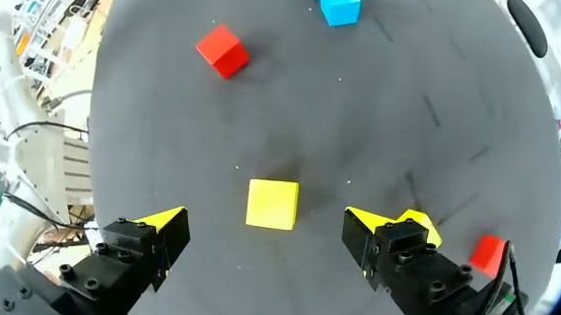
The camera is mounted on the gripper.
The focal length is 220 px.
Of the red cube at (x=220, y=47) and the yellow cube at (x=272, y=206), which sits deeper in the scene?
The red cube lies farther out.
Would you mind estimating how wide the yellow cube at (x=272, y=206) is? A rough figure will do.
Approximately 3 cm.
